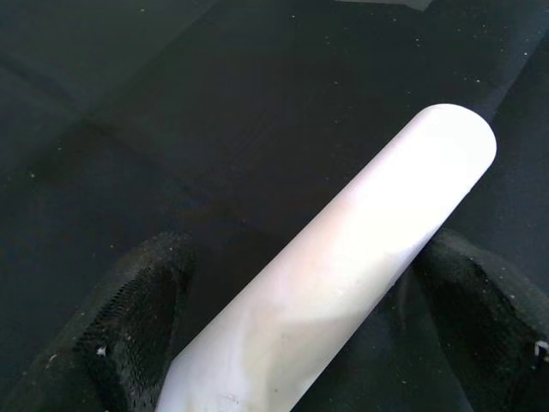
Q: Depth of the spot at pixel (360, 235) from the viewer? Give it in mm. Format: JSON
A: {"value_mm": 88}
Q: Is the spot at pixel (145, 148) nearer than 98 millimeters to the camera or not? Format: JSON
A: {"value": false}
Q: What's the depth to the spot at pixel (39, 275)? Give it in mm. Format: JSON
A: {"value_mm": 143}
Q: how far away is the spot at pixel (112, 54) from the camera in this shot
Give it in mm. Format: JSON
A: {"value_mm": 202}
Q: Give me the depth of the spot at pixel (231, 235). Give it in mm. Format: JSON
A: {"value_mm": 141}
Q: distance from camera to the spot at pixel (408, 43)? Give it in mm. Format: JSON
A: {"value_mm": 176}
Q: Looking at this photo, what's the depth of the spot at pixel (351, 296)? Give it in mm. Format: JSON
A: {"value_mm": 85}
